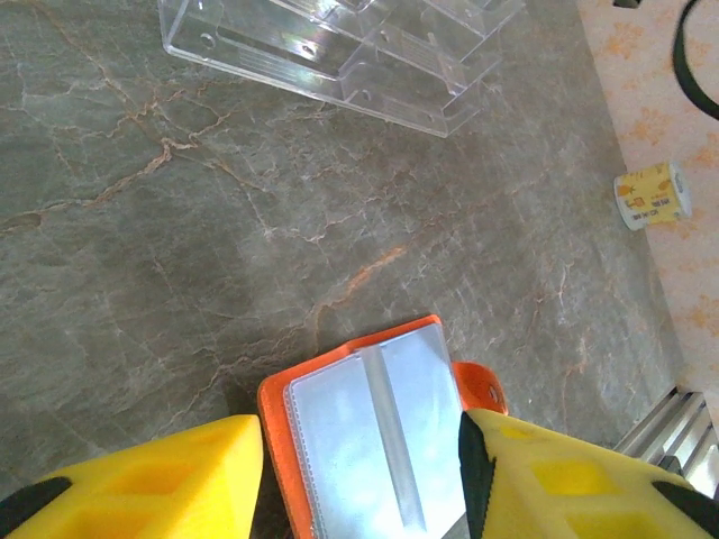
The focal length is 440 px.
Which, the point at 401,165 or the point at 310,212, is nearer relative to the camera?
the point at 310,212

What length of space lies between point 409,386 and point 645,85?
676mm

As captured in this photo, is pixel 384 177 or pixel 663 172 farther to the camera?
pixel 663 172

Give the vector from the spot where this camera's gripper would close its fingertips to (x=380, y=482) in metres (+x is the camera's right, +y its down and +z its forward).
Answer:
(0.010, 0.056, 0.095)

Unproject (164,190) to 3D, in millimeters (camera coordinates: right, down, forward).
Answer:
(-73, -31, 170)

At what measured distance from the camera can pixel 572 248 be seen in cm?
42.3

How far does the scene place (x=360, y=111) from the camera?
10.17 inches

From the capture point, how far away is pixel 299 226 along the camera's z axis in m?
0.209

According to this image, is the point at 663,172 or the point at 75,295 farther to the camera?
the point at 663,172

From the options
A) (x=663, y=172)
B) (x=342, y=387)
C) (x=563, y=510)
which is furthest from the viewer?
(x=663, y=172)

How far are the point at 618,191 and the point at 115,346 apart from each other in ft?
1.953

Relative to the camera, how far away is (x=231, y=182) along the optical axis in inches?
7.50

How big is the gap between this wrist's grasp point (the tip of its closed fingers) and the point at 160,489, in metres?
0.039

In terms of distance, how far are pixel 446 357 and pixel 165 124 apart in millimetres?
177

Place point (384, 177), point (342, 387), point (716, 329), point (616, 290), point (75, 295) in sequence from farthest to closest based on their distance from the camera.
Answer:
point (716, 329)
point (616, 290)
point (384, 177)
point (342, 387)
point (75, 295)

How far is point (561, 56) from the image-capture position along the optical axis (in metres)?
0.542

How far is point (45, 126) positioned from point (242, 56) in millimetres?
95

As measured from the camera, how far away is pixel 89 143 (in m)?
0.155

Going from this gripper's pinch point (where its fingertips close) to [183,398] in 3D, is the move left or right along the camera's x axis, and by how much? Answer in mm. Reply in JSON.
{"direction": "left", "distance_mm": 62}

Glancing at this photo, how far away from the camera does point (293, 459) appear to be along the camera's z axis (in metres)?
0.159

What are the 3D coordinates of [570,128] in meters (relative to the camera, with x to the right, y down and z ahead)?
(0.246, -0.162, 0.501)

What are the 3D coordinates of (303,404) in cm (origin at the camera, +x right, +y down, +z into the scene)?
(-1.9, 5.1, 16.8)

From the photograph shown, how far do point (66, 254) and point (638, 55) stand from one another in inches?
31.11

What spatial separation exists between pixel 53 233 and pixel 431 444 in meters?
0.181

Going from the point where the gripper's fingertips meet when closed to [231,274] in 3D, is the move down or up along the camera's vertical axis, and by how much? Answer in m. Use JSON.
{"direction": "up", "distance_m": 0.033}

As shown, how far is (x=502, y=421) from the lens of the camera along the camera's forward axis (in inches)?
3.29

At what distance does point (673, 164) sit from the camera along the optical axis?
0.529 metres
